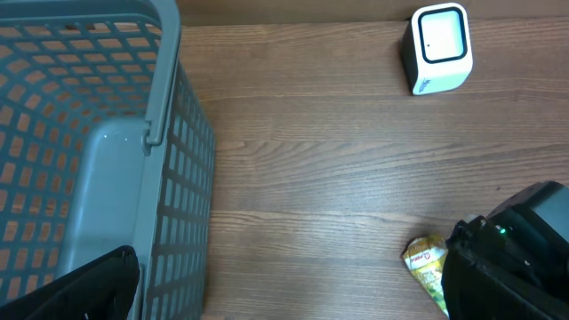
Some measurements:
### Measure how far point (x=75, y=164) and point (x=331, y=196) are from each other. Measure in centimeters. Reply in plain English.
43.9 cm

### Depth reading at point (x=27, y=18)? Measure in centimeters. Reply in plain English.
The camera is 29.4 cm from point (x=27, y=18).

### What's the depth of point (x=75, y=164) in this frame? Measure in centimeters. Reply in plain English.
Somewhere near 48.9 cm.

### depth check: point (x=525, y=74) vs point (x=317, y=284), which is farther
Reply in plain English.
That would be point (x=525, y=74).

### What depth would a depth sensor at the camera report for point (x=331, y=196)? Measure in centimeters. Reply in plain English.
Around 48.2 cm.

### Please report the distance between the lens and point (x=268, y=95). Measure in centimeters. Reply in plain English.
54.5 cm or so.

